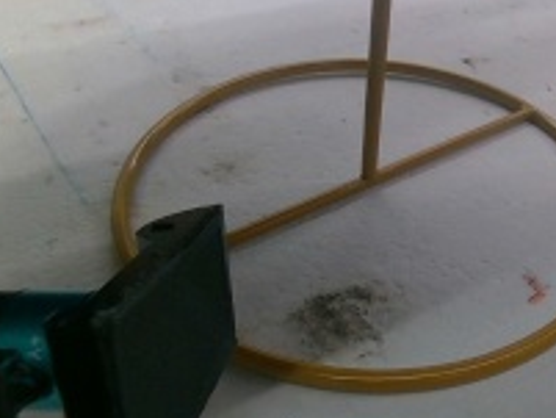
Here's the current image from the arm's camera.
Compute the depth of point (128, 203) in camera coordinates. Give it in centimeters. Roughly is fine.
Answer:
Around 20 centimeters.
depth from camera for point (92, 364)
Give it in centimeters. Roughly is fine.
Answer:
Somewhere near 7 centimeters.
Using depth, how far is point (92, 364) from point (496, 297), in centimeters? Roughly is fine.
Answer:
Somewhere around 12 centimeters.
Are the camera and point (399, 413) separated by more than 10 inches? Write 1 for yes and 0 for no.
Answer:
0
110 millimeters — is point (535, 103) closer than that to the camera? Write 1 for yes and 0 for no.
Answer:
0
